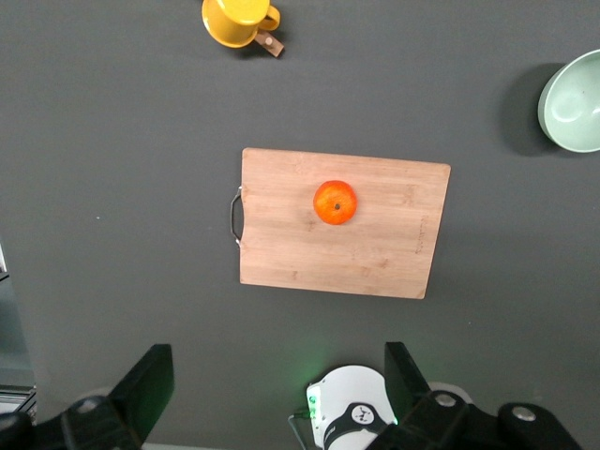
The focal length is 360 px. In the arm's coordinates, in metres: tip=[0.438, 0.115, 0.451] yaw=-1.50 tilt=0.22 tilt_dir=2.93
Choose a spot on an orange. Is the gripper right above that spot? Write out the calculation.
Orange: pixel (334, 202)
Spot straight below the gripper: (312, 186)
Error right in the picture ≈ 0.033 m
Error up in the picture ≈ -0.012 m
Picture right, in the arm's axes = (cos(yaw), sin(yaw)) = (cos(-1.50), sin(-1.50)) = (0.071, -0.997)
Picture up, in the arm's axes = (-sin(yaw), cos(yaw)) = (0.997, 0.071)
Move = error right × picture right + error up × picture up = 0.033 × (0.071, -0.997) + (-0.012) × (0.997, 0.071) = (-0.010, -0.034) m
Goal = tip + move = (0.438, 0.115) + (-0.010, -0.034) = (0.428, 0.081) m
Distance to move = √((-0.010)² + (-0.034)²) = 0.035 m
Lined up (within 0.02 m)? 0.035 ≥ 0.02, so no
